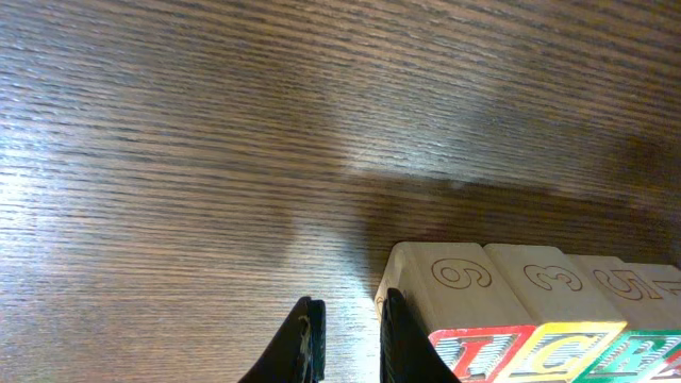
Need depth of pixel (x=173, y=133) from the camera.
A) 124 mm
B) 76 mm
B
How far back from the lens is pixel (x=449, y=323)?
A) 83 mm
B) 52 mm
C) 32 mm
A
Which is further off, pixel (x=495, y=155) or pixel (x=198, y=38)?
A) pixel (x=495, y=155)
B) pixel (x=198, y=38)
A
what depth is pixel (x=604, y=65) at
A) 82 mm
B) 40 mm
C) 20 mm
D) 169 mm
A
Could you estimate how far pixel (x=345, y=52) is from the camera?
A) 72 mm
B) 39 mm
C) 21 mm
A
